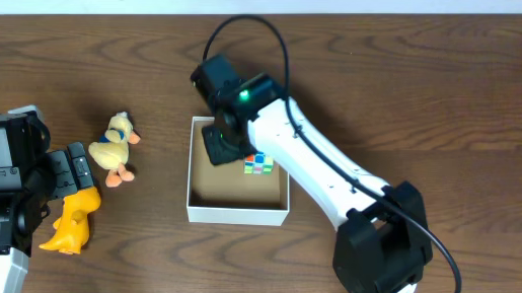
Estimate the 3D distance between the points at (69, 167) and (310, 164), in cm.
32.3
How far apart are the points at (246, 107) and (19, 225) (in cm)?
29.7
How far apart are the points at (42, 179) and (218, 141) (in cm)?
30.1
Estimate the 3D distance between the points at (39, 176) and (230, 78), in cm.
29.1
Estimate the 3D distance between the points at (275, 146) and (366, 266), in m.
0.174
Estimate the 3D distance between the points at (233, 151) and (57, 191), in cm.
28.2
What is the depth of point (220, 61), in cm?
65.8
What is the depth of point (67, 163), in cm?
63.1
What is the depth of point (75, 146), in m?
0.652
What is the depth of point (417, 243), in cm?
49.4
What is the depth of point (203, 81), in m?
0.675
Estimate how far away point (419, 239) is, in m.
0.493
